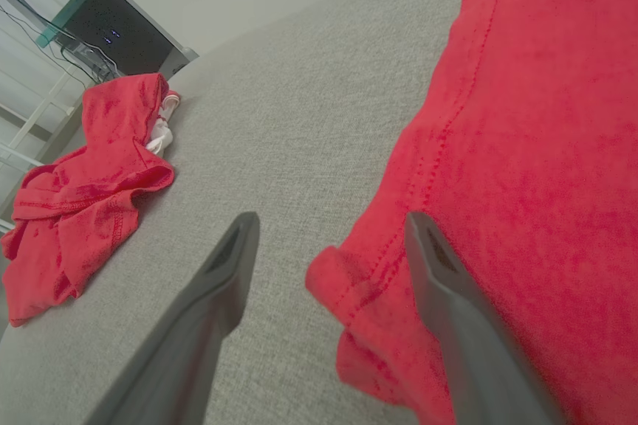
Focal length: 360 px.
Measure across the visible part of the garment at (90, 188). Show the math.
True size ≈ 24.0 cm
Edges: (8, 304), (166, 83)
Apparent size = √((166 - 8)² + (304 - 83)²) = 272 px
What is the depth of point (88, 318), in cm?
24.5
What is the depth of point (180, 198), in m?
0.247
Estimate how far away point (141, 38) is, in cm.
177.7
